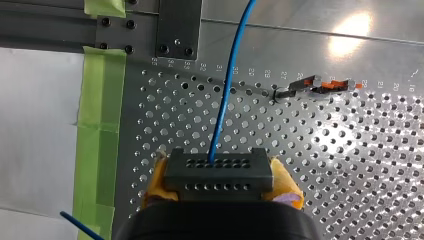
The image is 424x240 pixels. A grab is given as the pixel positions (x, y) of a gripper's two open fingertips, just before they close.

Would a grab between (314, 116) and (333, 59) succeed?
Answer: Yes

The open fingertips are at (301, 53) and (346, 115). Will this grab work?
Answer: Yes

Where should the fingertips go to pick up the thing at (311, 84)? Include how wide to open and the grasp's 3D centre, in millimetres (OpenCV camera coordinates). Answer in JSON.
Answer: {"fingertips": [[317, 106], [323, 67]], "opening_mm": 31, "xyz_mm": [86, -33, 243]}

